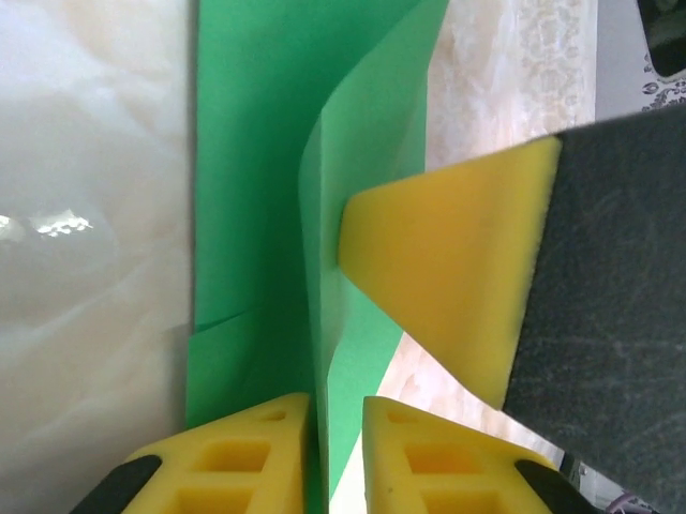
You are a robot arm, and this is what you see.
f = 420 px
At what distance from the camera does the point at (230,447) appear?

7.1 cm

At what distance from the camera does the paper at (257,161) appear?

8.7 cm

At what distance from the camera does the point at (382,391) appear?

13.6 cm

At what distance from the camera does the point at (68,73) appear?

6.1 cm

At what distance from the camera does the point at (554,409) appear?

4.8 cm

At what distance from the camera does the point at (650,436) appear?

4.1 cm

